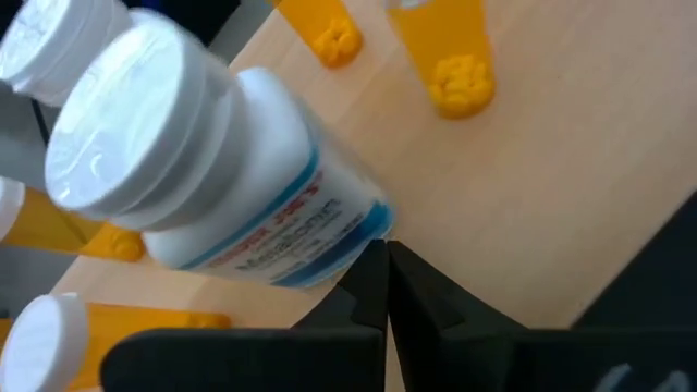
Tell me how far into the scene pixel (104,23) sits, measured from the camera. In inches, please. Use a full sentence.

Measured from the camera, pixel (104,23) is 3.9 inches away.

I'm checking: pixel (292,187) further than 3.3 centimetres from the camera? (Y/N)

Y.

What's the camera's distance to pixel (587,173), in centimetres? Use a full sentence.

The distance between the lens and pixel (587,173) is 9.7 centimetres.

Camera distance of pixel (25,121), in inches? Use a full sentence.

Pixel (25,121) lies at roughly 115.2 inches from the camera.

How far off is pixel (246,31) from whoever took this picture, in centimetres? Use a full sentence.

The camera is separated from pixel (246,31) by 188.1 centimetres.

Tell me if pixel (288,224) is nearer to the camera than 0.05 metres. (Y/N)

N.

